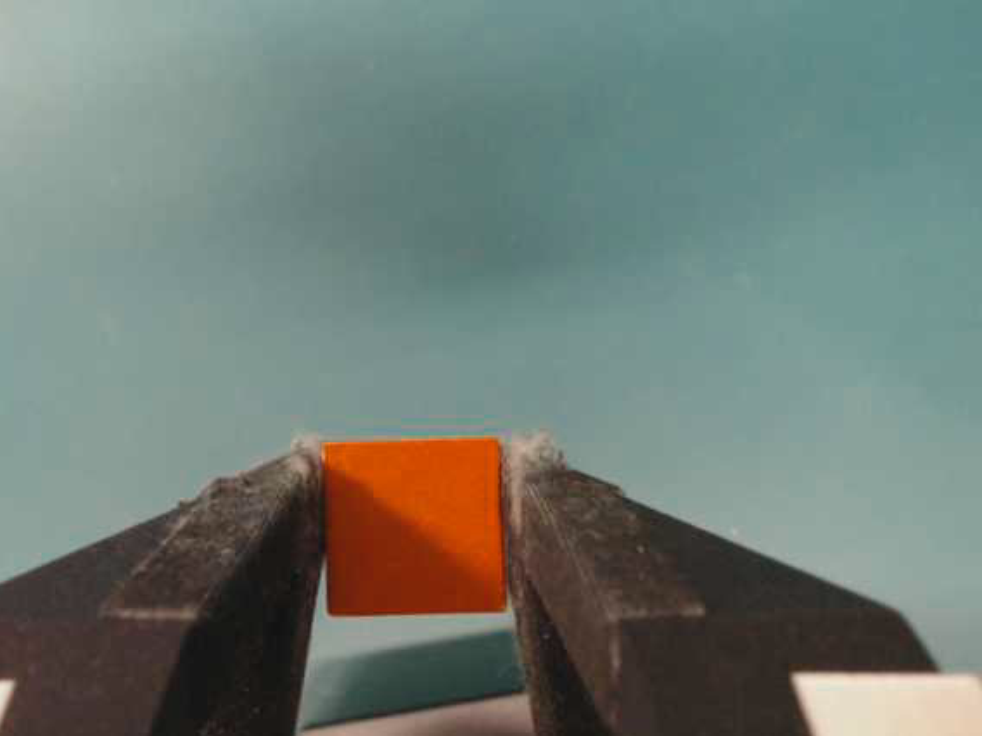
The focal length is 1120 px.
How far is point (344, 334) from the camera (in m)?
0.323
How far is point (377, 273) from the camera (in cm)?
32.3
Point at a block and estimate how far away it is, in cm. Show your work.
Location: (414, 526)
Edge pixels: (412, 439), (417, 615)
Size in pixels = √((417 - 412)² + (615 - 439)²) = 176 px
True size ≈ 2.4 cm
Distance = focal length · true size / size in pixels = 1120 · 2.4 / 176 = 15.3 cm
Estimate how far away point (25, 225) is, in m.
0.332
